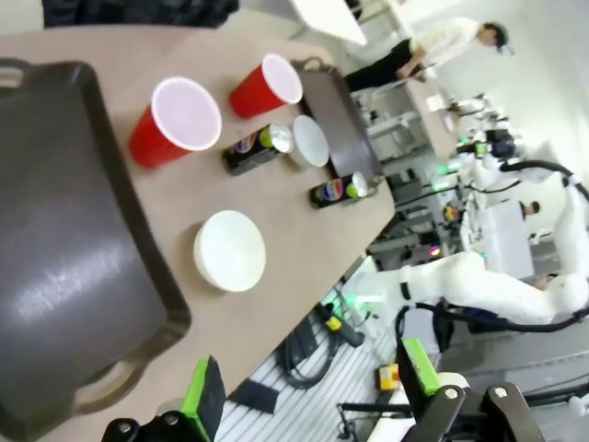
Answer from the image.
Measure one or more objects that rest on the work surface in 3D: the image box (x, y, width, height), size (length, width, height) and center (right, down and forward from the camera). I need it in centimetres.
red plastic cup: [130, 77, 92, 92], [9.6, 9.5, 10.5], [-16.7, -11.7, 40.1] cm

